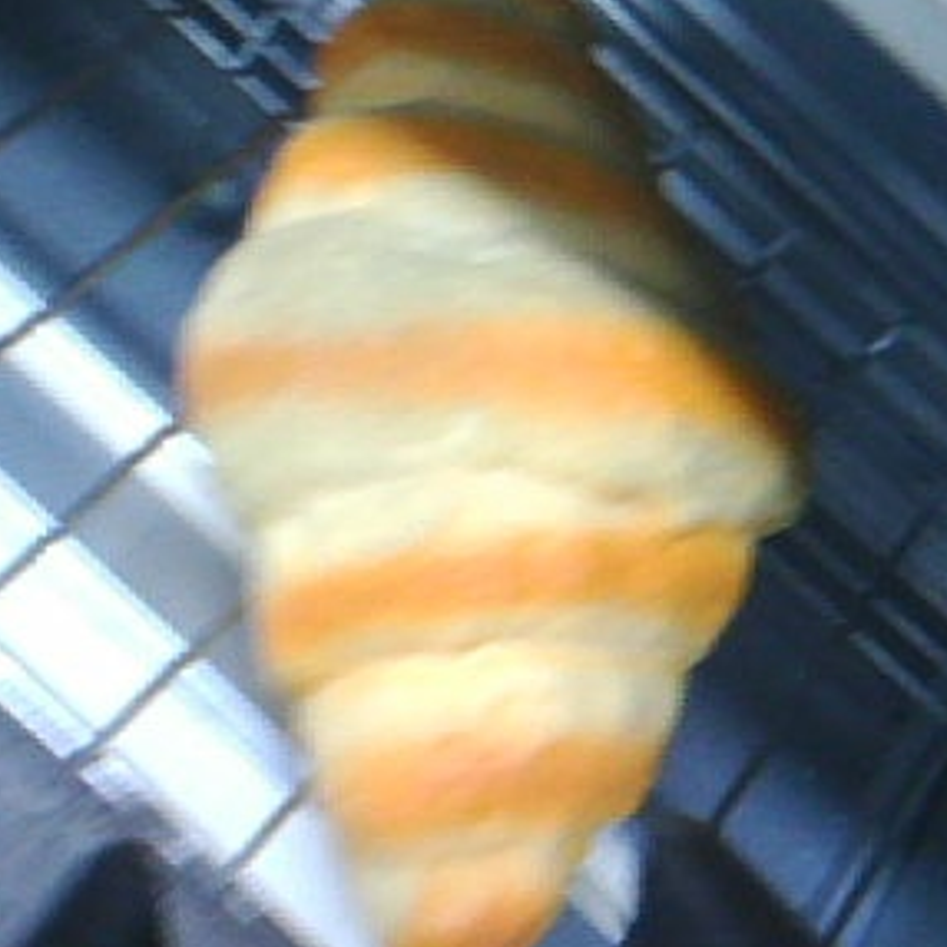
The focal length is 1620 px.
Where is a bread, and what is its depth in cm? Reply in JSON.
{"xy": [504, 448], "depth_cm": 19.2}
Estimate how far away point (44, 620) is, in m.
0.25
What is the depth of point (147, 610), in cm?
25.1
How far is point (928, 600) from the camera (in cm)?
31.6
